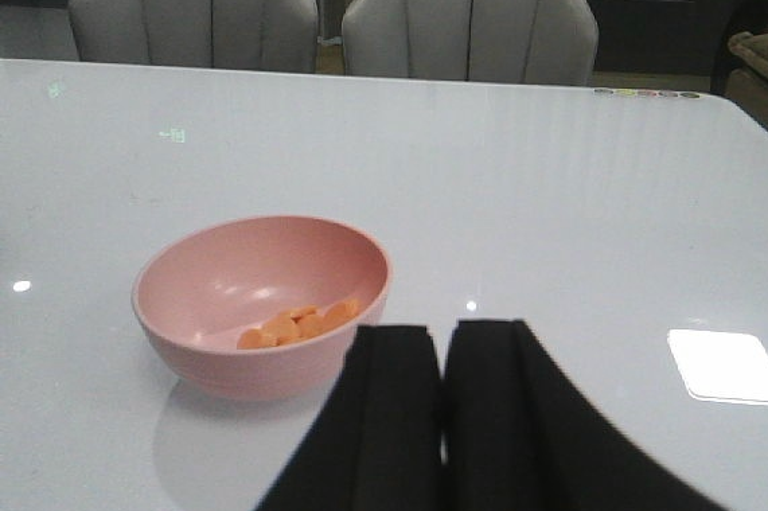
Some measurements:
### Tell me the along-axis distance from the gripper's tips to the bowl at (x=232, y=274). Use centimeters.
around 25.5 cm

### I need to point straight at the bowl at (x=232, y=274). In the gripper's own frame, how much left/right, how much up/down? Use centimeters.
12.1 cm left; 11.5 cm down

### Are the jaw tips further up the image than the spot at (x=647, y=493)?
yes

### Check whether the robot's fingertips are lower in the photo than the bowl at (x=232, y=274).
yes

